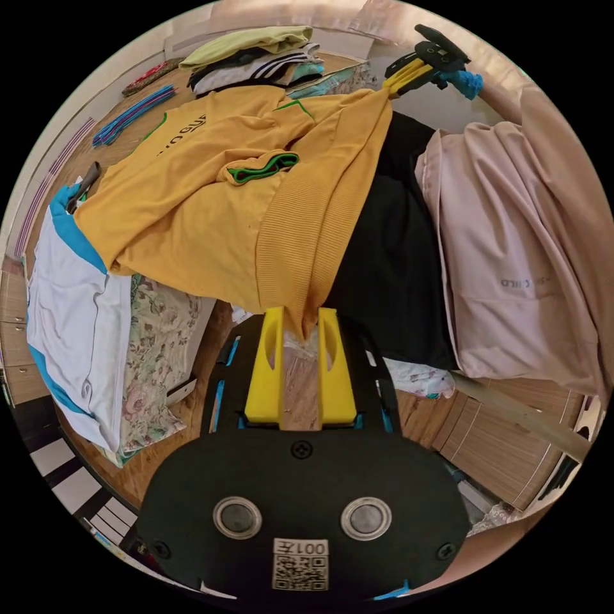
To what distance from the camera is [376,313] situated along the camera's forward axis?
6.50 inches

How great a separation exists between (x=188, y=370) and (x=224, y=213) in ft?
1.854

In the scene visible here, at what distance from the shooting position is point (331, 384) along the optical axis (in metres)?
0.073

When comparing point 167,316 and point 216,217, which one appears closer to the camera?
point 216,217

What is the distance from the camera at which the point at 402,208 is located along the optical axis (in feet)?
0.477

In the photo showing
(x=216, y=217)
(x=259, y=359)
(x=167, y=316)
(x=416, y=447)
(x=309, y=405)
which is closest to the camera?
(x=416, y=447)

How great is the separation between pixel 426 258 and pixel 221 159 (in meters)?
0.303

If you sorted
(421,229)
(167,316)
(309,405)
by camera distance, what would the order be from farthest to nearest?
(309,405) → (167,316) → (421,229)

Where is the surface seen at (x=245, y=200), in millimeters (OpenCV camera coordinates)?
(-62, -108, 151)

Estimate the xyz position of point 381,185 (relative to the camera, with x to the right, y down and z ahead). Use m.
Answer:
(0.077, -0.132, 0.154)

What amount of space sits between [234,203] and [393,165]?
200mm

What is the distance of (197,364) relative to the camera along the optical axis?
2.301 feet

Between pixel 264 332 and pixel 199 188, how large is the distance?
0.257m

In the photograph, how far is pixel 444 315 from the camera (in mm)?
150

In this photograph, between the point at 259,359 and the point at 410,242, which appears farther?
the point at 410,242

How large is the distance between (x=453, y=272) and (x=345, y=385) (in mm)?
144

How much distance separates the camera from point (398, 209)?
0.145 m

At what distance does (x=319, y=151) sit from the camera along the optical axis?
18.3 cm

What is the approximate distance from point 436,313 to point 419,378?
0.559 feet

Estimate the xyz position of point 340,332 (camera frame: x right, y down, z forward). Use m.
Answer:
(0.018, 0.013, 0.099)

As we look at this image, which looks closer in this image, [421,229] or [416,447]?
[416,447]

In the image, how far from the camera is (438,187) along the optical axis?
0.393 feet

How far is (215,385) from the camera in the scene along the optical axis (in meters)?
0.070
